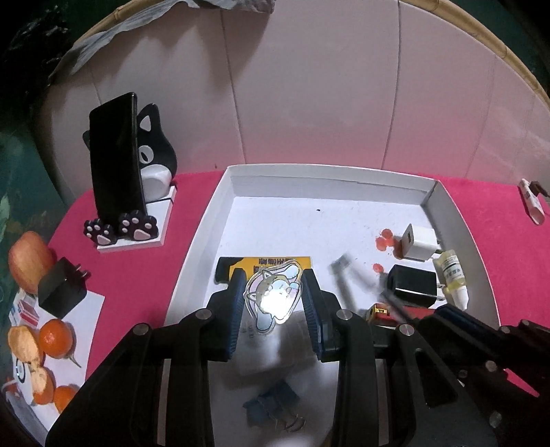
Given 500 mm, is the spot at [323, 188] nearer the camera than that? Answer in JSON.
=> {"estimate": true}
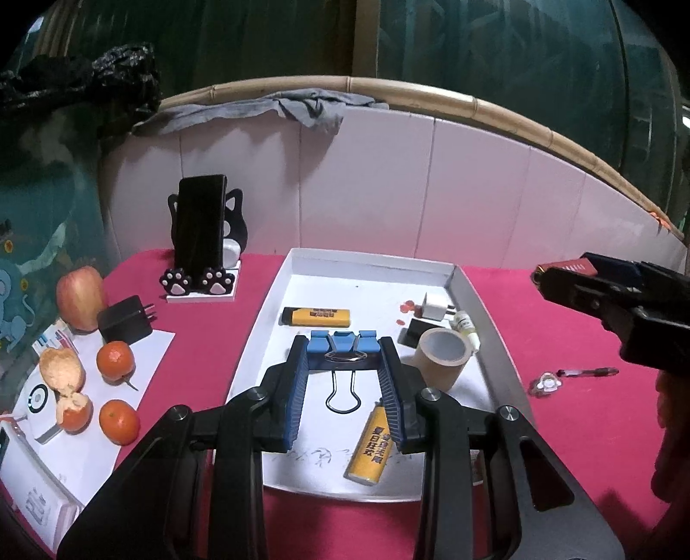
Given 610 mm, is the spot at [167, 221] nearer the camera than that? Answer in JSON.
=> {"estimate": true}
